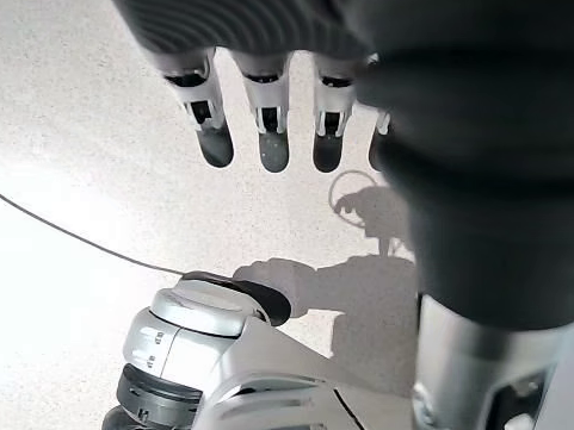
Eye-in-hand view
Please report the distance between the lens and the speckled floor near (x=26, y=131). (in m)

0.491 m

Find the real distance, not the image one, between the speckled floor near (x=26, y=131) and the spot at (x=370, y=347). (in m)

0.577 m

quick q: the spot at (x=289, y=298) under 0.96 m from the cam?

Yes

